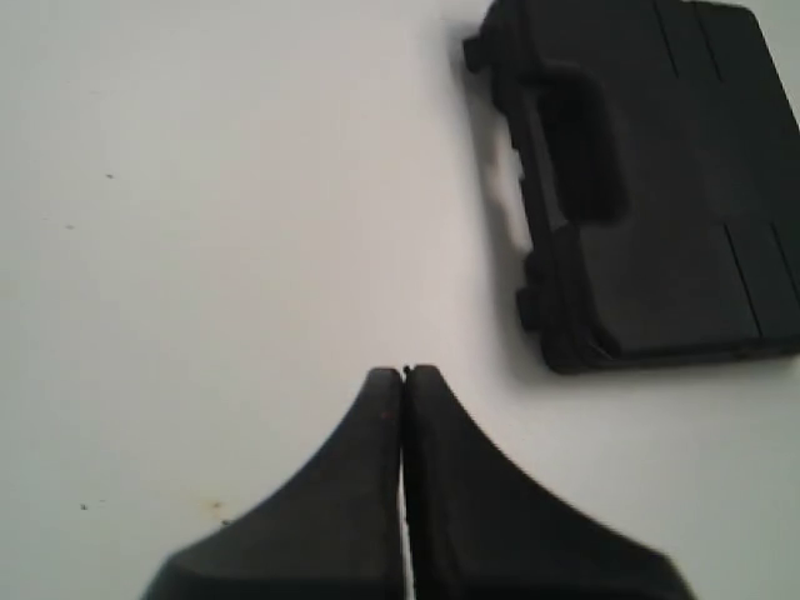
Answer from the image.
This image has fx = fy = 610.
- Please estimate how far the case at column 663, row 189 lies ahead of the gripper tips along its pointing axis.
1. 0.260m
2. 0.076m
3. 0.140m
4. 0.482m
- 1
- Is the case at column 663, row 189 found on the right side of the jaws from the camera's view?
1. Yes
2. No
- 1
